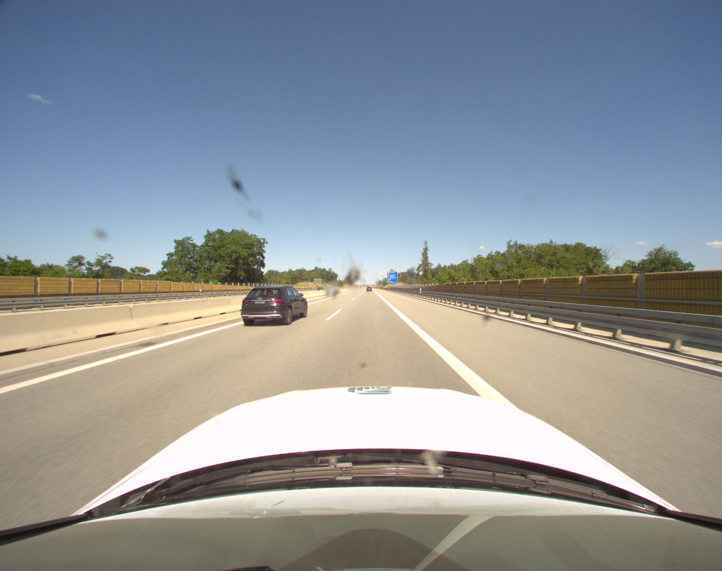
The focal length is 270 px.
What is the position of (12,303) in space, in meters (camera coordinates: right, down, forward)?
(-20.61, 1.15, 15.76)

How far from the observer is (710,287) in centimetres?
609

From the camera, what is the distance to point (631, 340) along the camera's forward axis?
678 cm

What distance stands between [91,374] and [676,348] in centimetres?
1155

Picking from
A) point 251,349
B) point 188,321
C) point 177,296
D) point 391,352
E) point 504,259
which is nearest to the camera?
point 391,352

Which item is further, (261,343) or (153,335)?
(153,335)

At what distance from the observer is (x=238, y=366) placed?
5.14m

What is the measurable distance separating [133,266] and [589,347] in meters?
52.7

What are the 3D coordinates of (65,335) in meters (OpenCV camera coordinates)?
(-7.37, 1.26, 6.63)

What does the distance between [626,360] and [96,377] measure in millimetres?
9721

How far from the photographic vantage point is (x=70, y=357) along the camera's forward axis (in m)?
5.69

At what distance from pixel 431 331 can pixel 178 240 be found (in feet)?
196

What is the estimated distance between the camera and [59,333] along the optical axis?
6.52 m

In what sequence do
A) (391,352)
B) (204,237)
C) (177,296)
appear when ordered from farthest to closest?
1. (204,237)
2. (177,296)
3. (391,352)

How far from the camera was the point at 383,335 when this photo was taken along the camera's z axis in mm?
8279

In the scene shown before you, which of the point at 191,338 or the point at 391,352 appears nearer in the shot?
the point at 391,352

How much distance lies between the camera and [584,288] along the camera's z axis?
9825mm

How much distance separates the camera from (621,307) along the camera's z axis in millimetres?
6968

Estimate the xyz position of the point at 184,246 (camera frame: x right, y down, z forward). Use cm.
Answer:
(-3400, -683, 5059)

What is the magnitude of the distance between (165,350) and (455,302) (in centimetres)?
1809

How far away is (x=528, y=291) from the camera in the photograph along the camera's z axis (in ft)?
42.9

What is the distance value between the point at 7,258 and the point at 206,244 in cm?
2410

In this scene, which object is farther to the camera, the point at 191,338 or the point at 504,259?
the point at 504,259
